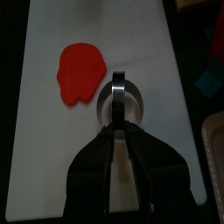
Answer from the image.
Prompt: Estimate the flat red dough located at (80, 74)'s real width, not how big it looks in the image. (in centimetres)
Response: 8.5 cm

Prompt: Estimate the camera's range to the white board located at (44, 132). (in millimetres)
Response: 222 mm

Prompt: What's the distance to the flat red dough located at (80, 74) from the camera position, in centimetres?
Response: 22.0 cm

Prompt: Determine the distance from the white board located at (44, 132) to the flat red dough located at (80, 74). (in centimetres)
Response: 9.2 cm

